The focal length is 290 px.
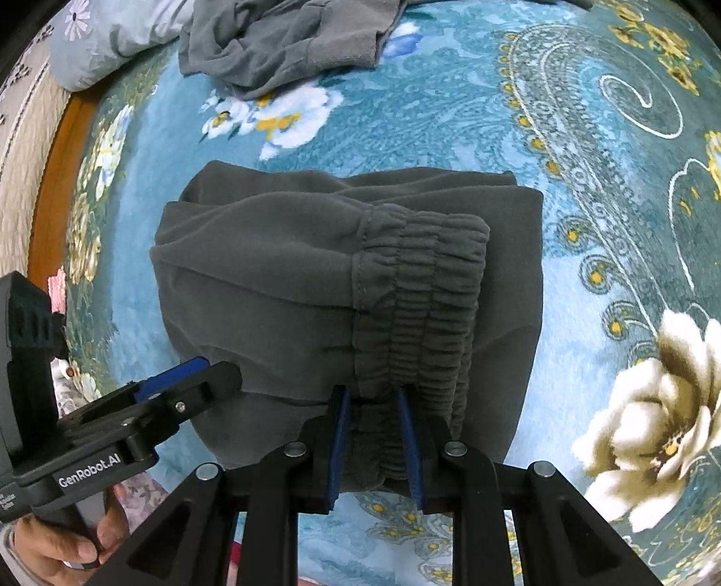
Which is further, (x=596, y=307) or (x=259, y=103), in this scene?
(x=259, y=103)

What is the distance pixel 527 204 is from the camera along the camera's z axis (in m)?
0.113

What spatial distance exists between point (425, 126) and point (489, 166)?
0.153 feet

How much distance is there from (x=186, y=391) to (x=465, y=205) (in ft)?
0.493

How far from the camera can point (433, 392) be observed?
0.370ft

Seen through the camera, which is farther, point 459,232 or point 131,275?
point 131,275

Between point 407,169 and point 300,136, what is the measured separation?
0.321 ft

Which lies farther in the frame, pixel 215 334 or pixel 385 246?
pixel 215 334

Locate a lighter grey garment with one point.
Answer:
[294,33]

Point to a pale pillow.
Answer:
[124, 25]

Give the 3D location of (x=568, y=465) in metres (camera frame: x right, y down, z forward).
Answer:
(0.124, 0.101, 0.119)

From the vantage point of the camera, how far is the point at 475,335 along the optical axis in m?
0.123

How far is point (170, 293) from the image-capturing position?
16.7 centimetres

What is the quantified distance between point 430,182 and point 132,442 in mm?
168

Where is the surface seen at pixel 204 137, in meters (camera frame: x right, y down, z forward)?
(-0.162, -0.164, 0.242)

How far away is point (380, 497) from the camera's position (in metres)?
0.167

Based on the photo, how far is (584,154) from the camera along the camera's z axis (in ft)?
0.390

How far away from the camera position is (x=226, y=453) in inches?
5.80

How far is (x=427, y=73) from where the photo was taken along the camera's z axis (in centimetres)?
15.4
